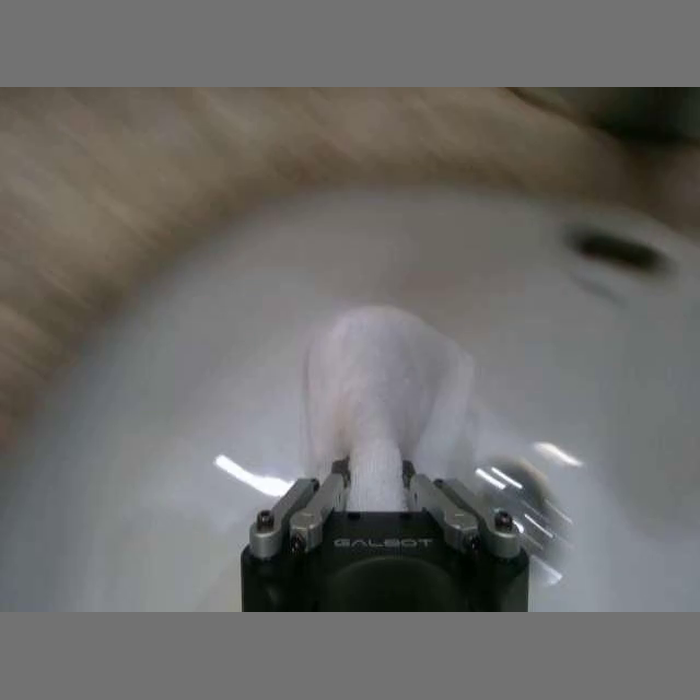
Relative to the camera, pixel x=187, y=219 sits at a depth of 18.2 centimetres.
